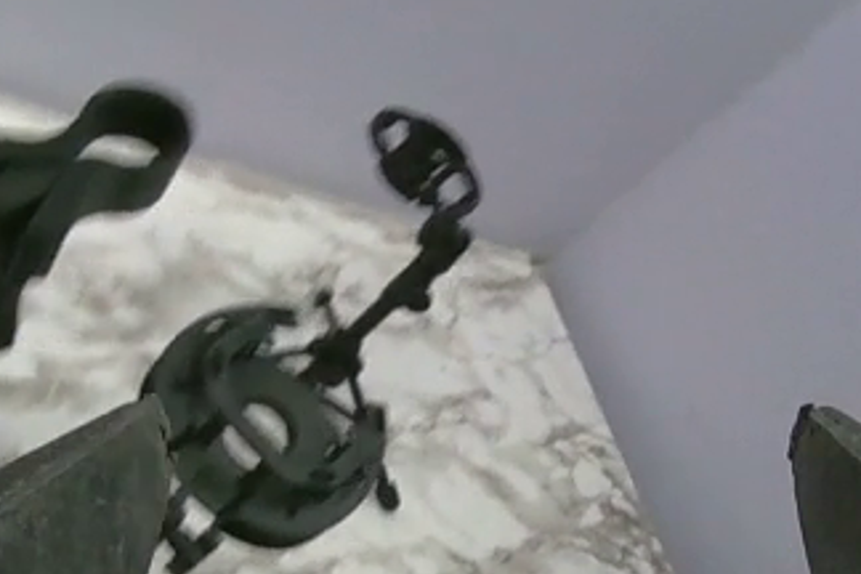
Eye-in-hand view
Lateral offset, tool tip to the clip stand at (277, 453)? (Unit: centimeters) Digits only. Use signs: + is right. -9.3
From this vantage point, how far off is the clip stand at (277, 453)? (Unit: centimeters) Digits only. 42.3
